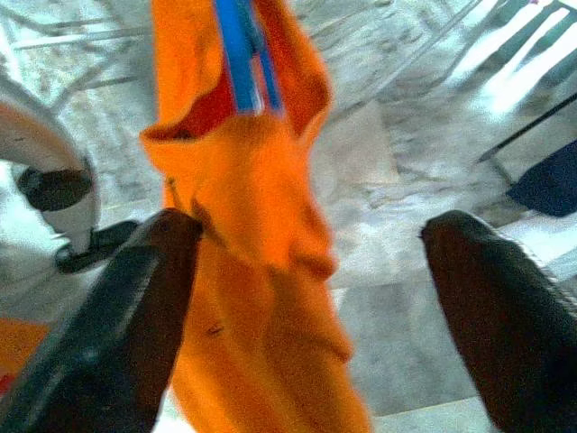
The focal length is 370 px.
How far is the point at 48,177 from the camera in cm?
48.7

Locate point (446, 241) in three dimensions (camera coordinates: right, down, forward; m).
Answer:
(0.037, 0.007, 0.086)

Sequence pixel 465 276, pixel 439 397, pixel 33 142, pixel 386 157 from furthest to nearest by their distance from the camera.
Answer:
pixel 386 157 → pixel 439 397 → pixel 33 142 → pixel 465 276

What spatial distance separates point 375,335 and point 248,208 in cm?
87.3

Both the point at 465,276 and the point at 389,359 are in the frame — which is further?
the point at 389,359

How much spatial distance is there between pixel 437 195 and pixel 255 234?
1.08m

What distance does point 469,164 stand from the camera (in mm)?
1147

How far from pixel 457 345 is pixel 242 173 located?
0.06 meters

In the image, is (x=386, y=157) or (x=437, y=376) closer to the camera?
(x=437, y=376)

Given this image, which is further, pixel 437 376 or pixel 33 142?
pixel 437 376

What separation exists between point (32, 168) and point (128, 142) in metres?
0.45

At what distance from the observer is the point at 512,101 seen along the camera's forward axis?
131.9 centimetres

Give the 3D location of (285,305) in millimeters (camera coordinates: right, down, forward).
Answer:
(-1, 25, 100)

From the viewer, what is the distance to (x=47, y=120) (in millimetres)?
437

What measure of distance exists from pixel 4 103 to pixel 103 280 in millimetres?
431

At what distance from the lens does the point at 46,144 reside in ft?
1.46

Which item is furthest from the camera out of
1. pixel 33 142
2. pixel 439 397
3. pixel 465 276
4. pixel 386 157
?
pixel 386 157

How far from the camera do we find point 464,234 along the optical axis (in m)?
0.08

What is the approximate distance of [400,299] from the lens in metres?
0.92

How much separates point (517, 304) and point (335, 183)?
94.4cm

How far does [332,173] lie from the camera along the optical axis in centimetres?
100.5

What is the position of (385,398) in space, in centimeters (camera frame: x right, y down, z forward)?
(21.7, 42.2, 83.3)

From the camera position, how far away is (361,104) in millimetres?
1123
